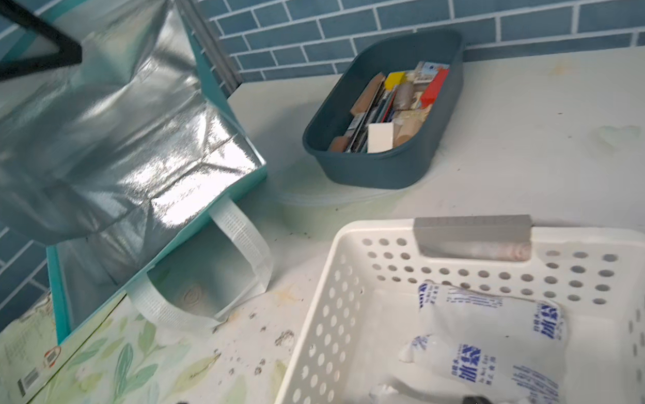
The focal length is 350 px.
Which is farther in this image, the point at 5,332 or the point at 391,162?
the point at 5,332

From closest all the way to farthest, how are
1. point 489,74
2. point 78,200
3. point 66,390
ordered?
1. point 78,200
2. point 66,390
3. point 489,74

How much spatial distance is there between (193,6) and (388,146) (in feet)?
2.15

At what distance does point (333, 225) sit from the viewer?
1.423ft

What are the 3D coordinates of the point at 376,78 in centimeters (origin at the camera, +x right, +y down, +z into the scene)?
(8.6, -18.2, 56.0)

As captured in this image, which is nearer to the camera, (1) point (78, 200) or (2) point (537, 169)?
(1) point (78, 200)

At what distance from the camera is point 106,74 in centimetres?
28.7

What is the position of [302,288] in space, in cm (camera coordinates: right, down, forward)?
(-2.2, 9.2, 38.7)

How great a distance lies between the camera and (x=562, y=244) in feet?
0.74

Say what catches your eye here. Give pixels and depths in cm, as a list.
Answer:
- white perforated basket (319, 323): 26.7 cm

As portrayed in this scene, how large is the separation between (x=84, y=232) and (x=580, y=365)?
42.4 cm

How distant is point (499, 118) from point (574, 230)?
253mm

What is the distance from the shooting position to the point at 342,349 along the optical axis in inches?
11.60

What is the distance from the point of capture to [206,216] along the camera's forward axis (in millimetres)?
353

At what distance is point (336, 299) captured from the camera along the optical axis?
0.947ft

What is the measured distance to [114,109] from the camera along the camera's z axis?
0.30m

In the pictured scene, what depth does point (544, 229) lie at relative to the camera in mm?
234

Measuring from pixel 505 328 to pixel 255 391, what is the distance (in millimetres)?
226
